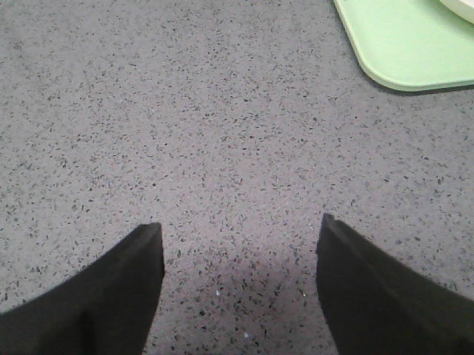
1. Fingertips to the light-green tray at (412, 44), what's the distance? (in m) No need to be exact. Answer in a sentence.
Distance from the claw tips to the light-green tray at (412, 44) is estimated at 0.27m.
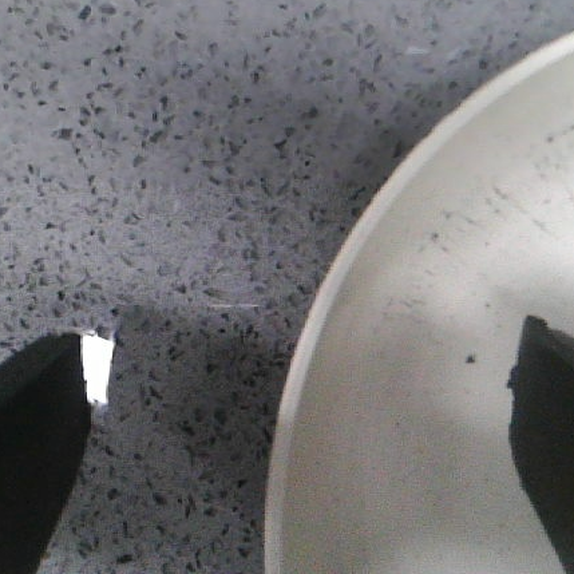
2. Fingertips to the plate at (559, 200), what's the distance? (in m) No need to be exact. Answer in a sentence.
Distance from the claw tips to the plate at (559, 200) is estimated at 0.07m.
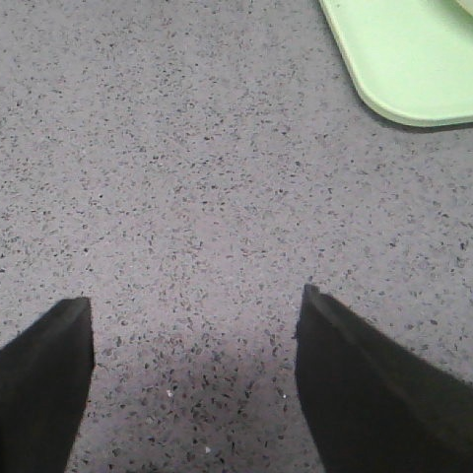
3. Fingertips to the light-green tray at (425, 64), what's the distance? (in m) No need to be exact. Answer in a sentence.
Distance from the claw tips to the light-green tray at (425, 64) is estimated at 0.27m.
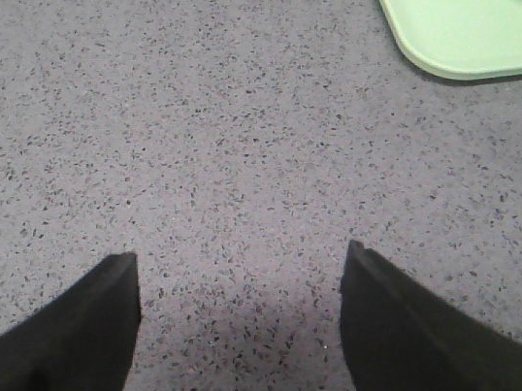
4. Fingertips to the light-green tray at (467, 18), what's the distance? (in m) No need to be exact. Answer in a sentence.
Distance from the claw tips to the light-green tray at (467, 18) is estimated at 0.27m.
